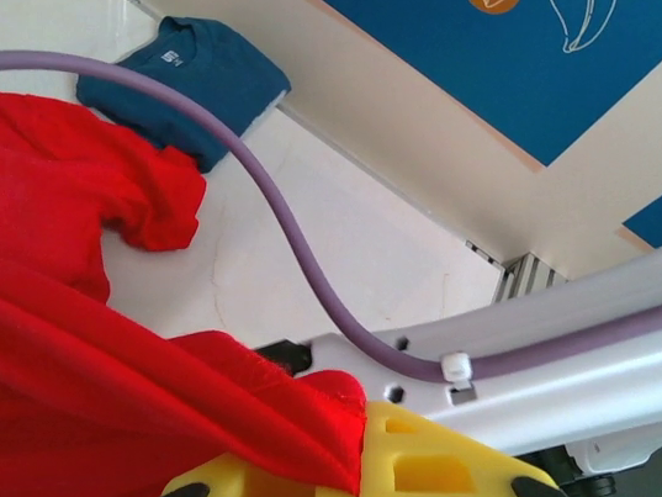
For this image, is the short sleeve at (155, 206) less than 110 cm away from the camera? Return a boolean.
True

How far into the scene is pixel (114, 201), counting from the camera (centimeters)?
45 cm

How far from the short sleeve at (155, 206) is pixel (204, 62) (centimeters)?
23 cm

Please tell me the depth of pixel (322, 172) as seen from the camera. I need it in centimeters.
63 cm

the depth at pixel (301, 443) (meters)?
0.07 m

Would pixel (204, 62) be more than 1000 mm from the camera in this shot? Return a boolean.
False

